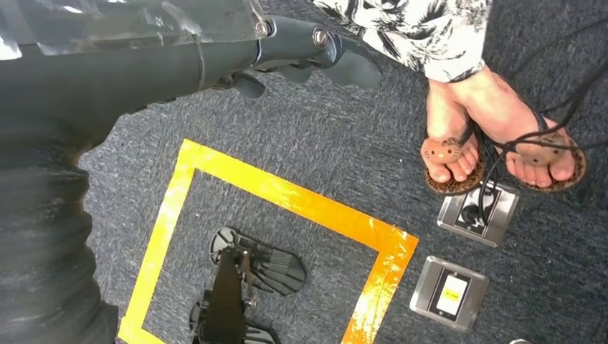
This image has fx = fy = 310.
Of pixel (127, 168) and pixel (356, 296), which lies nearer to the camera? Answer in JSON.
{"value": "pixel (356, 296)"}
